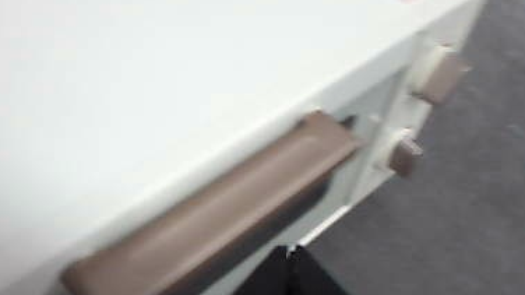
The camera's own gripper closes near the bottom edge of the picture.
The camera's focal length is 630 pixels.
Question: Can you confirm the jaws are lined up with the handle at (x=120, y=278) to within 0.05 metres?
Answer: No.

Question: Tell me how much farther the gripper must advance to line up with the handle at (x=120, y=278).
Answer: Approx. 8.4 centimetres.

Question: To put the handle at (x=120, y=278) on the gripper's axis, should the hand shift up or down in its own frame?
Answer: Down.

